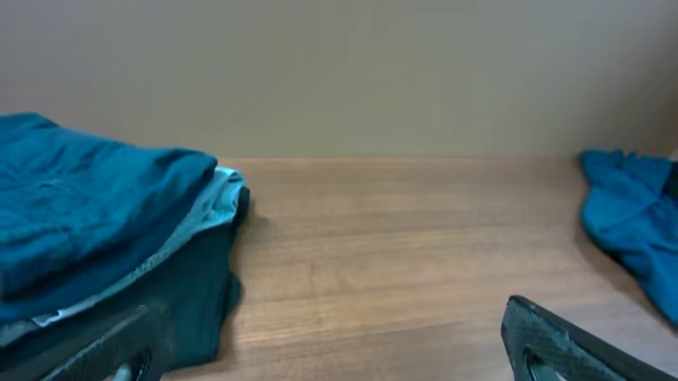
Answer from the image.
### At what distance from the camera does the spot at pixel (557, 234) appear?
52.4 cm.

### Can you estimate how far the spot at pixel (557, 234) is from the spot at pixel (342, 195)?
33.6 cm.

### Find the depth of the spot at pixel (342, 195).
54.6 cm.

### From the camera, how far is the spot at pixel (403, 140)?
67.7 cm.

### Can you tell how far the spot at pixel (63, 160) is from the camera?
36.8 cm.

